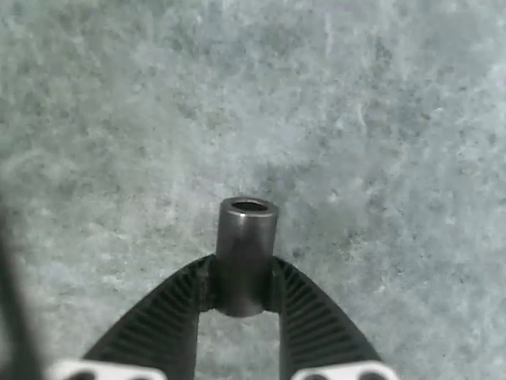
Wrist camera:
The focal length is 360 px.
the dark cylindrical metal sleeve grasp width:
18 mm
the dark cylindrical metal sleeve major axis length:
39 mm
range to the dark cylindrical metal sleeve:
109 mm
